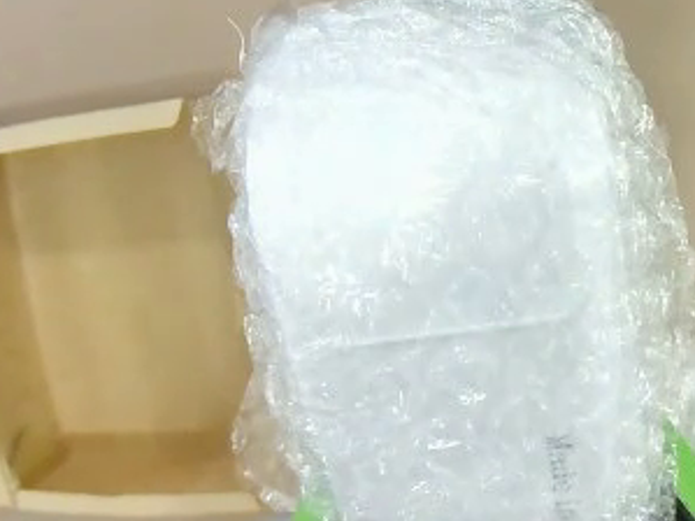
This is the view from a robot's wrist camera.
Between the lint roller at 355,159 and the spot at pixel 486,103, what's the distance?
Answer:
can't see any lint roller
